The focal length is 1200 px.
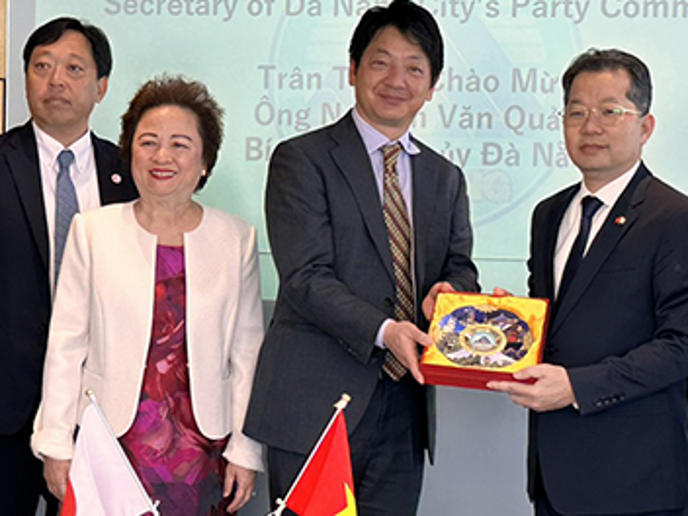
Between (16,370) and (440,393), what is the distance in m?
1.42

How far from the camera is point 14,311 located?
363 cm

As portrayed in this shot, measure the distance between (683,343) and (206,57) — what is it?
203 centimetres

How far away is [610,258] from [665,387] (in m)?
0.35

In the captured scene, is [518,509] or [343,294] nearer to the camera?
[343,294]

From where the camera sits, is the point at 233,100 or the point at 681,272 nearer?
the point at 681,272

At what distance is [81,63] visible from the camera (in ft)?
12.1

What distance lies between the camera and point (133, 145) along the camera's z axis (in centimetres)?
328

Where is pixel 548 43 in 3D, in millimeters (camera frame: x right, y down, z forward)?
(690, -724, 4082)

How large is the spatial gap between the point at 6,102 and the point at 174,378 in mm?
1538

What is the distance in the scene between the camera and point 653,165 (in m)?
4.06

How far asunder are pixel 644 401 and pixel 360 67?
121 centimetres

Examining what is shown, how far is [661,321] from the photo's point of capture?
303 cm

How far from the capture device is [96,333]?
3.19m

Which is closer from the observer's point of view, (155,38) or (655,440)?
(655,440)

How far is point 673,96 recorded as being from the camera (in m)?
4.04

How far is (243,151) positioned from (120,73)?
516mm

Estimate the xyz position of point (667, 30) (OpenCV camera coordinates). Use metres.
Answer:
(1.08, -0.76, 4.03)

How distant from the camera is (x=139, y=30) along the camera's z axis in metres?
4.21

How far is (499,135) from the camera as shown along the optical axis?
412cm

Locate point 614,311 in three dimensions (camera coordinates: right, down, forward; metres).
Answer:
(0.68, 0.14, 3.05)
